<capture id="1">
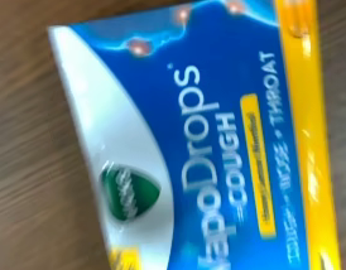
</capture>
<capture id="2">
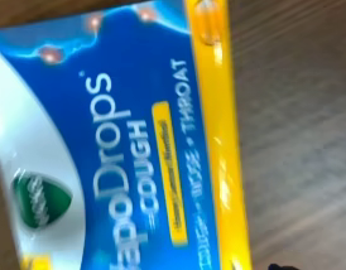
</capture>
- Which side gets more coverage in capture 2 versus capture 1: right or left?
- Right.
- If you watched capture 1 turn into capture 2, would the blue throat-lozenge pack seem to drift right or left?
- Left.
